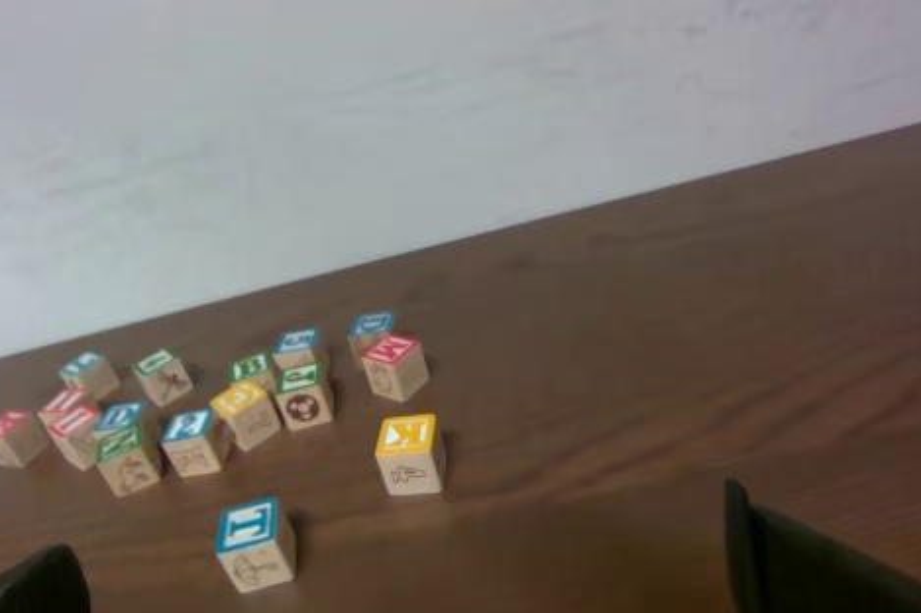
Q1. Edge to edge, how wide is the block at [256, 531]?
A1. 3.6 cm.

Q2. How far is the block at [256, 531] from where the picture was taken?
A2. 30.7 cm.

